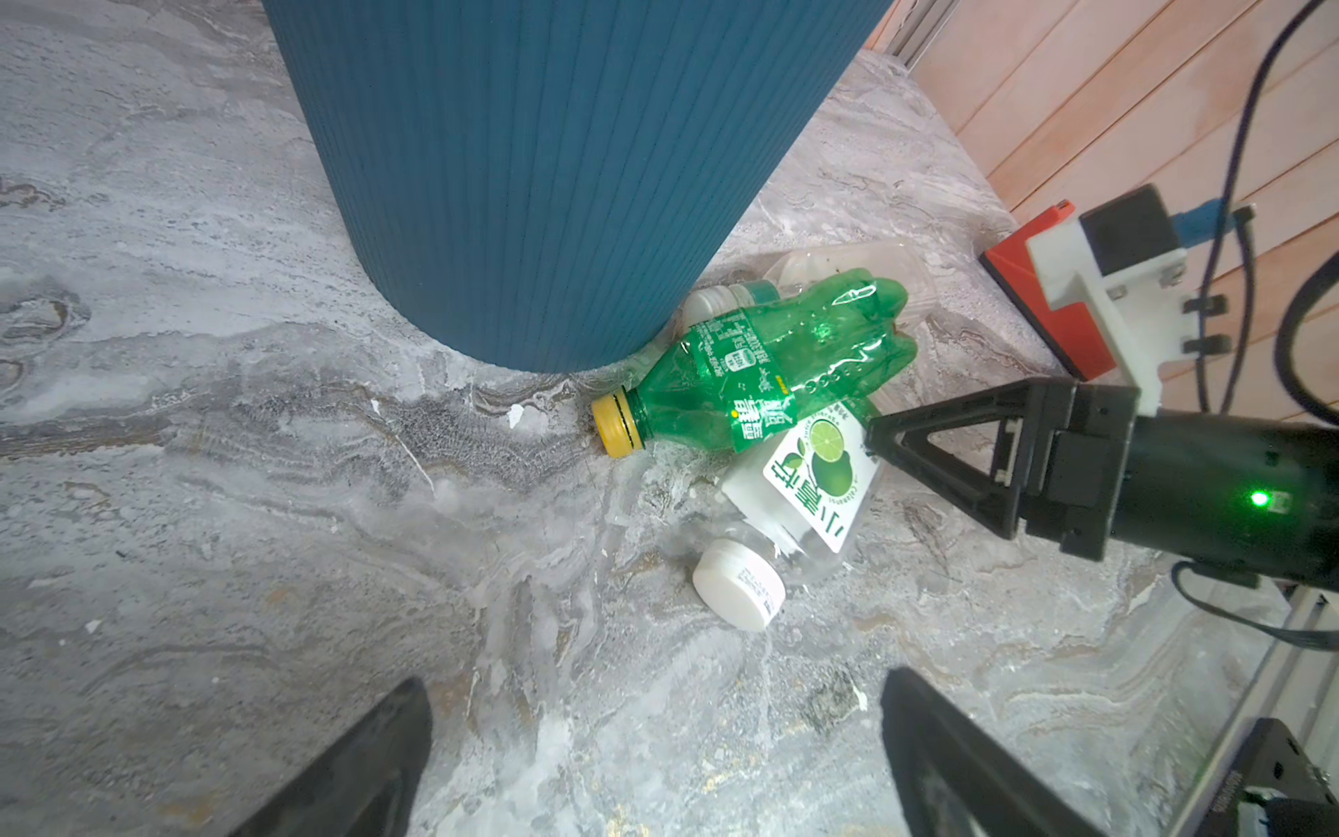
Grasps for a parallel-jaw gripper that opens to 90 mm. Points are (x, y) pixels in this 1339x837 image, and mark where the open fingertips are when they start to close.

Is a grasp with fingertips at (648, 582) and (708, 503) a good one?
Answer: No

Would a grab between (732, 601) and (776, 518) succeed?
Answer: No

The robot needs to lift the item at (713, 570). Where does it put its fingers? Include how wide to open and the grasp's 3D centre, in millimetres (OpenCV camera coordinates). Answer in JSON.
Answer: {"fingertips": [[667, 539], [777, 642]], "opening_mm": 70, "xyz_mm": [32, 73, 227]}

